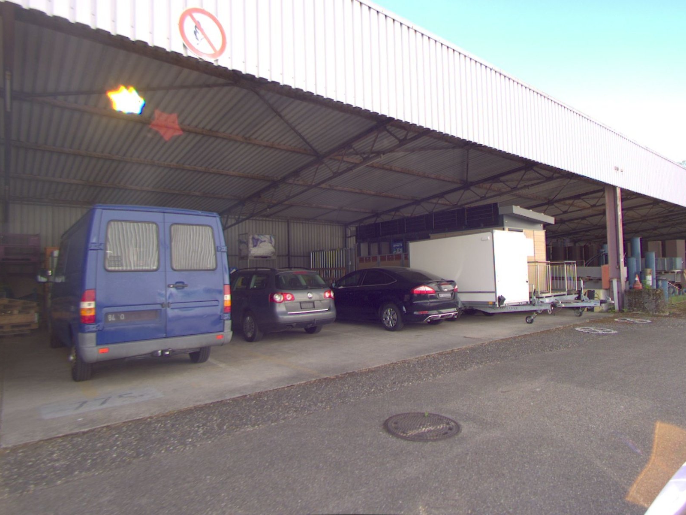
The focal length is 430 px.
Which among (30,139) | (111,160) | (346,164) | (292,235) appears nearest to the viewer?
(30,139)

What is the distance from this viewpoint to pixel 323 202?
65.1 ft

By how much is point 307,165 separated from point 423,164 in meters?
4.39

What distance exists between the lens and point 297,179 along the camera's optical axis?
16013mm

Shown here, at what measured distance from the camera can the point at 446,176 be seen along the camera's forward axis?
1704 centimetres

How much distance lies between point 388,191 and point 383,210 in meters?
3.21

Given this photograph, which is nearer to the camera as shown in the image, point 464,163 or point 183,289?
point 183,289

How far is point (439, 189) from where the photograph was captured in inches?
751

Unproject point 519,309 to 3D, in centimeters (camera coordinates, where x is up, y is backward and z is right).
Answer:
(-126, -1075, 452)

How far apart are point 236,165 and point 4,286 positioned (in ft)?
26.6

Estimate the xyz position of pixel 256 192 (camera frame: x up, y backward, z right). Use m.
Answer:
(2.45, -16.69, -3.37)

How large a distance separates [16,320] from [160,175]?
581cm

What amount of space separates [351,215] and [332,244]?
1979mm

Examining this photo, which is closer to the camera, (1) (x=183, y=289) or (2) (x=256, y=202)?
(1) (x=183, y=289)

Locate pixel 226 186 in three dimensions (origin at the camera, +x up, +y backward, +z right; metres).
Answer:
(2.58, -16.18, -4.38)

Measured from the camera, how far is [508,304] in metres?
10.9

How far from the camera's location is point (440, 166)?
1582 centimetres

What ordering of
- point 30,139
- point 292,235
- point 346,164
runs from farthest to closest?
point 292,235, point 346,164, point 30,139

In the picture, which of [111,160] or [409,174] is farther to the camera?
[409,174]

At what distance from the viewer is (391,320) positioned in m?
9.86

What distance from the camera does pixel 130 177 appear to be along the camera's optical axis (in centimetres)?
1432

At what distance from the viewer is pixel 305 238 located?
22.9 m

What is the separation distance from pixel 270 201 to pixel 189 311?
1293 cm
